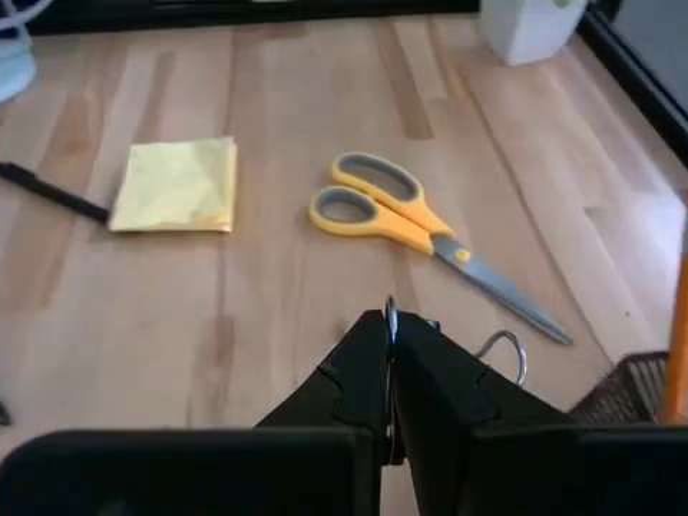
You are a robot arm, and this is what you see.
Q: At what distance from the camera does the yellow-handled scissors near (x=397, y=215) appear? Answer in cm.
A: 31.1
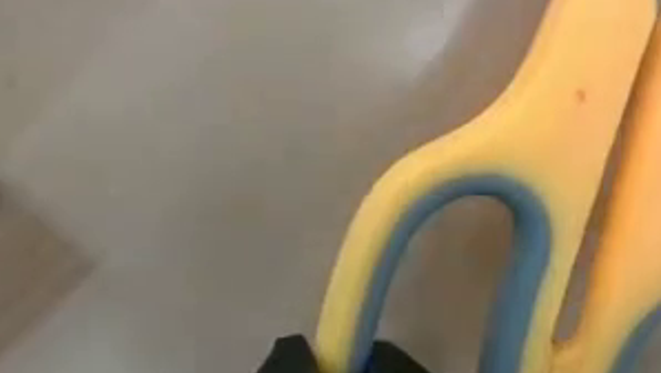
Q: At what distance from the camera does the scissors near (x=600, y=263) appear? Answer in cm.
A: 10.0
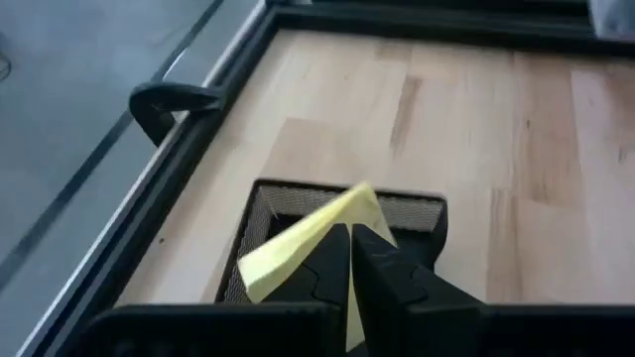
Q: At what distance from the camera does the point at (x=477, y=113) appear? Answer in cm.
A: 25.0
